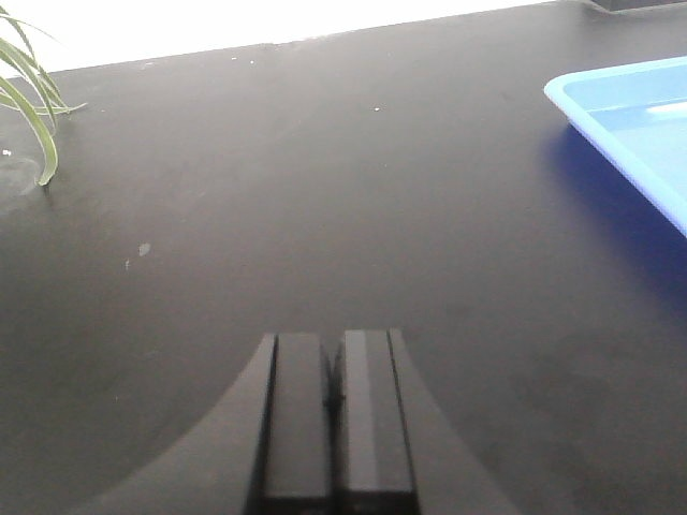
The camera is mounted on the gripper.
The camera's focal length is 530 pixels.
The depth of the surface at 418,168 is 42 cm.
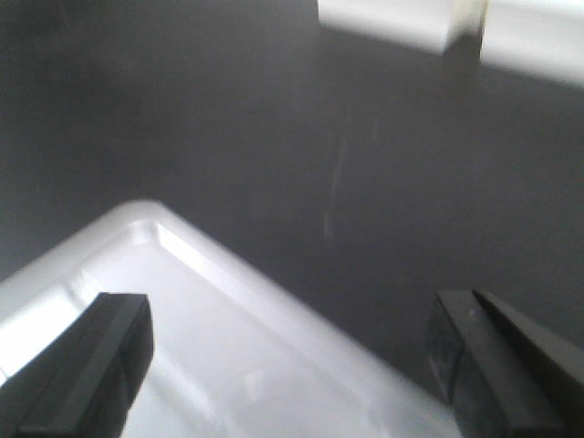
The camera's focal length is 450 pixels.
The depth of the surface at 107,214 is 25 cm.
